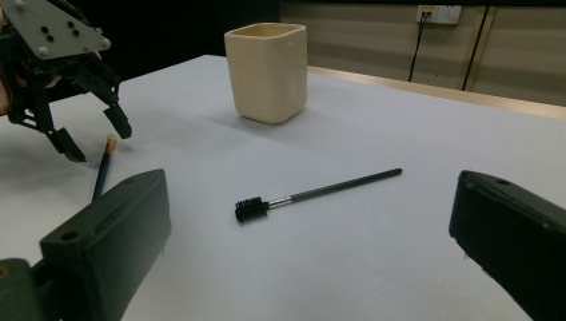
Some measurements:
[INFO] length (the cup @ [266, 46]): 137 mm
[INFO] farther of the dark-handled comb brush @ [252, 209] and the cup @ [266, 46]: the cup
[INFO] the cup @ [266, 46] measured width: 97 mm
